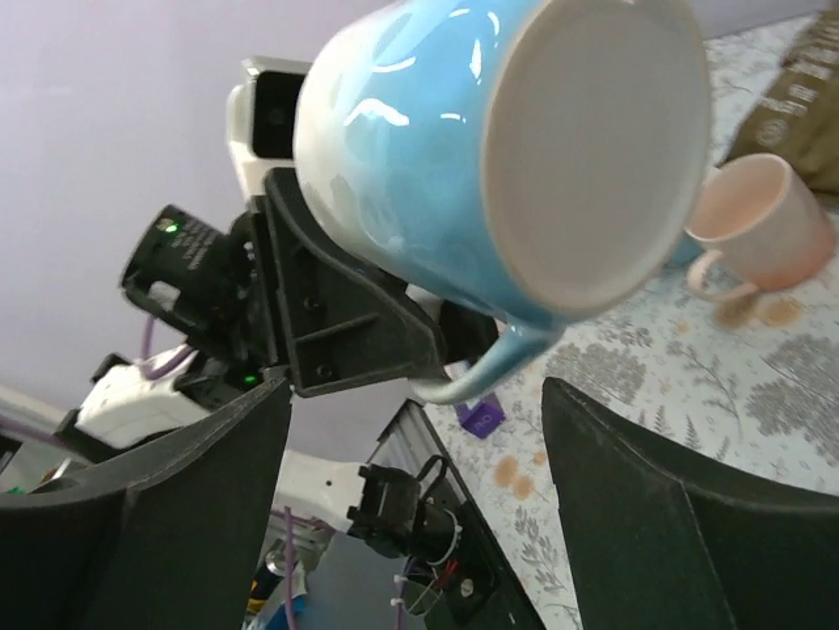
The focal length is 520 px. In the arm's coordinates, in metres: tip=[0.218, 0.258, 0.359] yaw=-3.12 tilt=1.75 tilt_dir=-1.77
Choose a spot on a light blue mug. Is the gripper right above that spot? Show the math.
Light blue mug: at (505, 151)
Spot straight below the gripper: below the picture
Offset right in the picture ≈ 0.067 m
Offset up in the picture ≈ -0.018 m (measured parallel to the ground, though from here the point appears above the landing spot)
Picture right, in the arm's axes = (cos(yaw), sin(yaw)) = (cos(-3.12), sin(-3.12)) = (-1.000, -0.022)
Picture up, in the arm's axes = (-sin(yaw), cos(yaw)) = (0.022, -1.000)
Move = offset right × picture right + offset up × picture up = 0.067 × (-1.000, -0.022) + (-0.018) × (0.022, -1.000) = (-0.067, 0.017) m
Target = tip + move = (0.218, 0.258) + (-0.067, 0.017) = (0.151, 0.275) m
Length of the move = √((-0.067)² + 0.017²) = 0.069 m
Lined up (within 0.02 m)? 0.069 ≥ 0.02, so no
